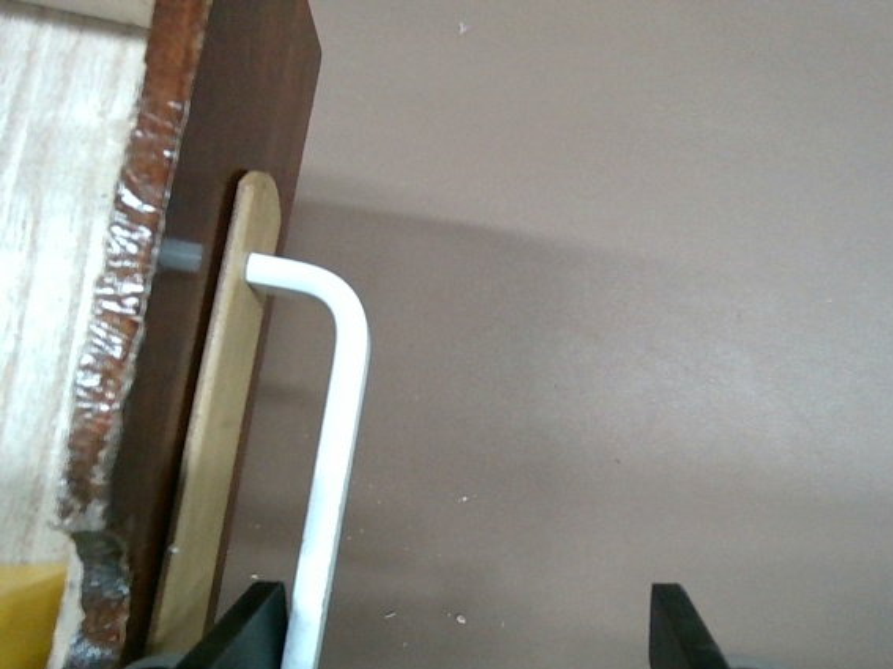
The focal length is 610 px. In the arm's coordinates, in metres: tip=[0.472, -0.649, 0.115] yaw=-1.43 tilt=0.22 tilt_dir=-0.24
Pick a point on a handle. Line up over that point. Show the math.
Handle: at (323, 518)
Where the gripper would land: (467, 547)
Error right in the image ≈ -0.034 m
Error up in the image ≈ 0.029 m
Image right, in the arm's axes = (cos(yaw), sin(yaw)) = (cos(-1.43), sin(-1.43)) = (0.140, -0.990)
Image up, in the arm's axes = (-sin(yaw), cos(yaw)) = (0.990, 0.140)
Move = error right · image right + error up · image up = -0.034 · (0.140, -0.990) + 0.029 · (0.990, 0.140) = (0.024, 0.038) m
Target = tip + move = (0.472, -0.649) + (0.024, 0.038) = (0.496, -0.611) m
Distance to move = √(0.024² + 0.038²) = 0.045 m
Lined up to begin with (within 0.02 m)? 0.045 ≥ 0.02, so no
